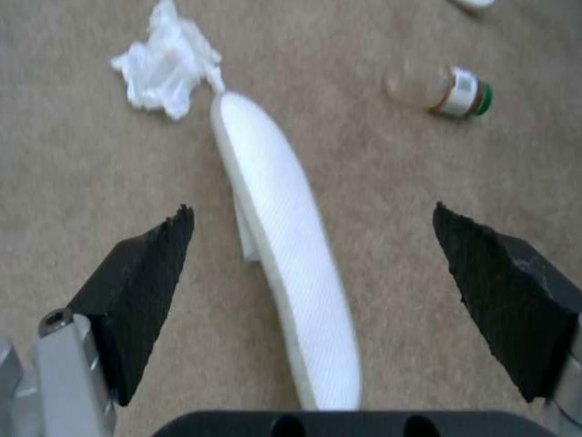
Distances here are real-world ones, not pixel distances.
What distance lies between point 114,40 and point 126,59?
0.117 ft

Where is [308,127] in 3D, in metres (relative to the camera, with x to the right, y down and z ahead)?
(0.023, -0.090, 0.385)

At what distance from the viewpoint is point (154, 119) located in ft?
1.058

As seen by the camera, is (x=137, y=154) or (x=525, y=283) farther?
(x=137, y=154)

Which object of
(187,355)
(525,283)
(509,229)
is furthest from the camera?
(509,229)

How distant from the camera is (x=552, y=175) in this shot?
50.7 centimetres

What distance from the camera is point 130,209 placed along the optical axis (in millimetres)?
279

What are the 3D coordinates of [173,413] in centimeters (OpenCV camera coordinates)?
(-9.3, 11.4, 23.1)

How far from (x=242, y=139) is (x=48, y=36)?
24.2cm

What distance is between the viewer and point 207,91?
357 millimetres

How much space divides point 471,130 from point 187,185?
0.454 m

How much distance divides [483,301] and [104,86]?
37.0cm

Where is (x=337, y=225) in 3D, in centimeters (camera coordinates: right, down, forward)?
(5.3, 0.5, 34.0)

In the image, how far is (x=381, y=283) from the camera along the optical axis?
32.7 cm

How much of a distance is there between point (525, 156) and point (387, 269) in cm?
36.1

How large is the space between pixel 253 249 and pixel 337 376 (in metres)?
0.117

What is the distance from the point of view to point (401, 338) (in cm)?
31.0

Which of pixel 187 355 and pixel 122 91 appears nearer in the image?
pixel 187 355

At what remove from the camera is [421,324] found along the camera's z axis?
322 millimetres

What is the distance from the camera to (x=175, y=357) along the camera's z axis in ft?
0.799

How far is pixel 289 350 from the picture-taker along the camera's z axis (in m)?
0.235

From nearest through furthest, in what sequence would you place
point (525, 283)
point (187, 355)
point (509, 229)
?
point (525, 283)
point (187, 355)
point (509, 229)
